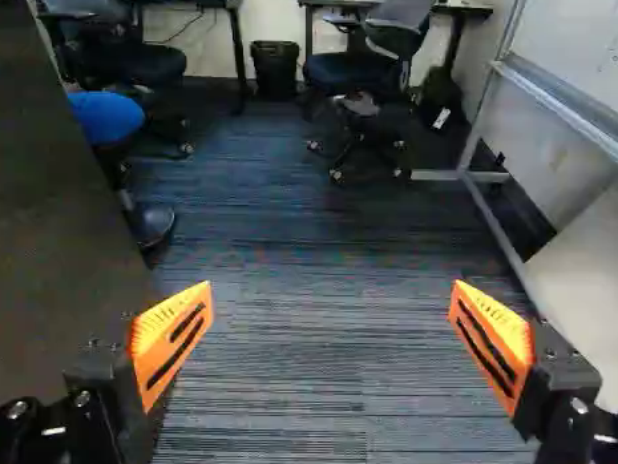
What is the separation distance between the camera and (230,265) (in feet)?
4.30

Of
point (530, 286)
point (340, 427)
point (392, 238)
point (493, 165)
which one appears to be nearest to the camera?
point (340, 427)

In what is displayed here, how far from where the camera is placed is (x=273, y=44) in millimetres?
2432

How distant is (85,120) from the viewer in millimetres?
1008

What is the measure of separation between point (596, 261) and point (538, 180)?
1.939ft

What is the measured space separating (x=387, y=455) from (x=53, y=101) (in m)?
1.04

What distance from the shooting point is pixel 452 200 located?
1621 millimetres

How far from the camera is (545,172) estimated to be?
54.51 inches

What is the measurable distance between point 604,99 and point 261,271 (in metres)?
1.21

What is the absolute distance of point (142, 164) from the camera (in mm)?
1842

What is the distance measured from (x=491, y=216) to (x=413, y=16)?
97.1 cm

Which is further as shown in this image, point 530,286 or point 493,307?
point 530,286

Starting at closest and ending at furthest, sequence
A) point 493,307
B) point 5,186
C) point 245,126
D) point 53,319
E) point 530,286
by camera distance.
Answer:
point 493,307, point 5,186, point 53,319, point 530,286, point 245,126

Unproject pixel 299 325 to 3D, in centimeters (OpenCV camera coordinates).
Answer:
(-3.2, 31.9, 112.1)

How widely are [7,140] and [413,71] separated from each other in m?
2.79

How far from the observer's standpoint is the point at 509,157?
1.67 meters

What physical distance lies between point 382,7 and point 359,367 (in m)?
1.67

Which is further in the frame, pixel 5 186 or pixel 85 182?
pixel 85 182

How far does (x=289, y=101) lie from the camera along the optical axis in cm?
255.9

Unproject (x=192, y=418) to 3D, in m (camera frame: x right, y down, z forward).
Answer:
(-0.323, 0.513, 0.918)

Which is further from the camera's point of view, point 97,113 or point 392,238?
point 392,238

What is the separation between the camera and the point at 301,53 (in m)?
2.57

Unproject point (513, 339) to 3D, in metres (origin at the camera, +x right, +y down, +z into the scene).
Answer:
(0.084, 0.044, 0.128)
